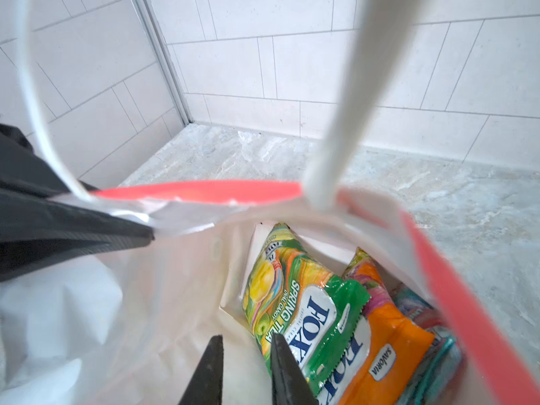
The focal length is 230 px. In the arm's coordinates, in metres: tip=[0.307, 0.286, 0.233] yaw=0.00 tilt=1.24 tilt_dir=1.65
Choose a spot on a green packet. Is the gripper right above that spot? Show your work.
Green packet: pixel (305, 316)
Going straight down, the gripper lands: below the picture
Error right in the picture ~ 0.032 m
Error up in the picture ~ 0.048 m
Picture right, in the arm's axes = (cos(yaw), sin(yaw)) = (cos(0.00), sin(0.00)) = (1.000, 0.000)
Picture up, in the arm's axes = (-sin(yaw), cos(yaw)) = (0.000, 1.000)
Move = error right * picture right + error up * picture up = 0.032 * (1.000, 0.000) + 0.048 * (0.000, 1.000) = (0.032, 0.048) m
New position = tip + move = (0.307, 0.286) + (0.032, 0.048) = (0.339, 0.334) m
Distance to move = sqrt(0.032**2 + 0.048**2) = 0.058 m
Lined up (within 0.02 m)? 0.058 >= 0.02, so no
